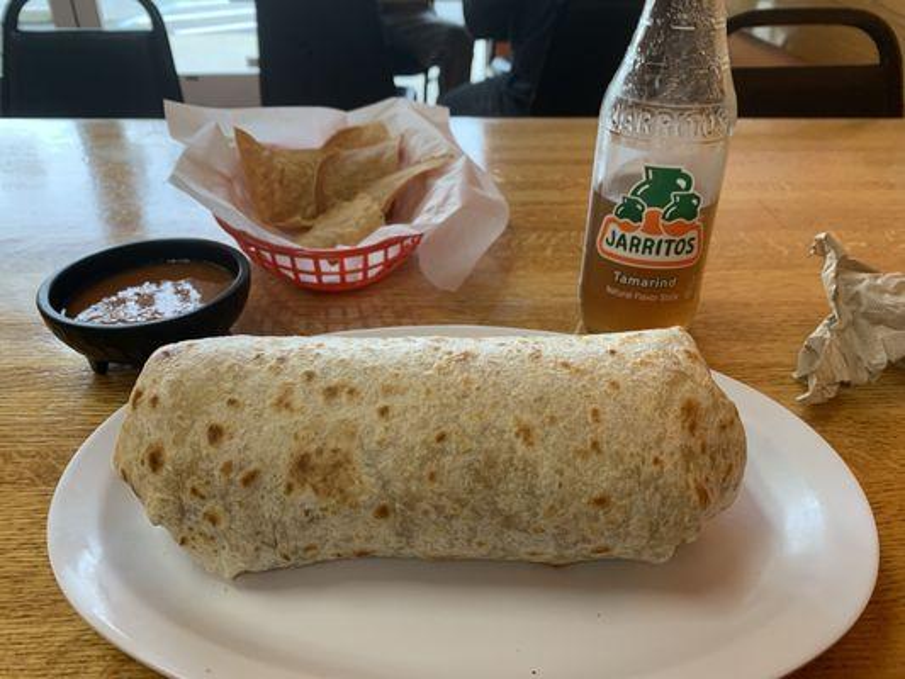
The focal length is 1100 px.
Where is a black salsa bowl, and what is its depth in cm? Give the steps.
Location: (148, 331)
Endpoints: (44, 319), (250, 279)
Size in the image = √((250 − 44)² + (319 − 279)²) = 210 px
Real size ≈ 10.2 cm
Depth = focal length × real size ÷ size in the image = 1100 × 10.2 ÷ 210 = 53.4 cm
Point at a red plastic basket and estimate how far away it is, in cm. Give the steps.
Location: (326, 260)
Endpoints: (218, 223), (404, 260)
Size in the image = √((404 − 218)² + (260 − 223)²) = 190 px
Real size ≈ 10.6 cm
Depth = focal length × real size ÷ size in the image = 1100 × 10.6 ÷ 190 = 61.4 cm
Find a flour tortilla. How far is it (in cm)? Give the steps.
Location: (430, 447)
Endpoints: (114, 457), (741, 447)
Size in the image = √((741 − 114)² + (457 − 447)²) = 627 px
Real size ≈ 25.0 cm
Depth = focal length × real size ÷ size in the image = 1100 × 25.0 ÷ 627 = 43.9 cm
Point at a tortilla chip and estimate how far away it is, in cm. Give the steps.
Location: (279, 179)
Endpoints: (236, 128), (313, 216)
Size in the image = √((313 − 236)² + (216 − 128)²) = 117 px
Real size ≈ 6.9 cm
Depth = focal length × real size ÷ size in the image = 1100 × 6.9 ÷ 117 = 64.9 cm
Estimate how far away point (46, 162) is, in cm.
79.3
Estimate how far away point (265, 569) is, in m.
0.444
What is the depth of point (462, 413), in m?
0.441
